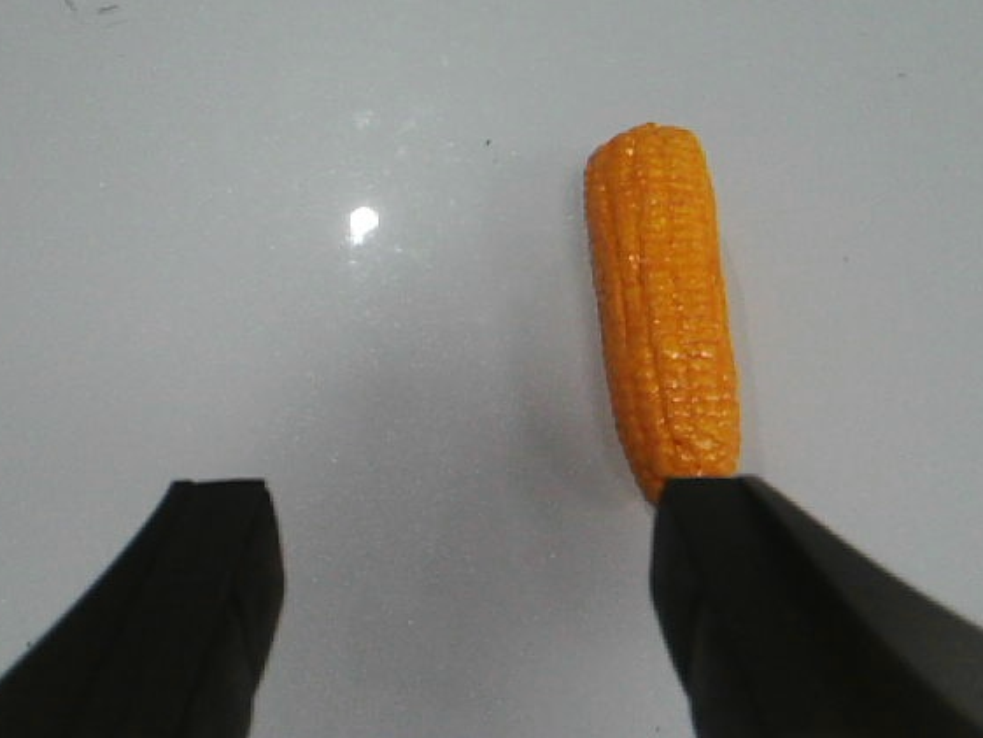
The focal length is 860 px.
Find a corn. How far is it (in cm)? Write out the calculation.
Position in the image: (650, 197)
Edges: (601, 320), (726, 304)
Size in the image = √((726 - 601)² + (320 - 304)²) = 126 px
Actual size ≈ 3.9 cm
Distance = focal length · actual size / size in the image = 860 · 3.9 / 126 = 26.6 cm
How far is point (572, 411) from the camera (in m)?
0.302
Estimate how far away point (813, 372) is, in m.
0.297
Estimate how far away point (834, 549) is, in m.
0.089
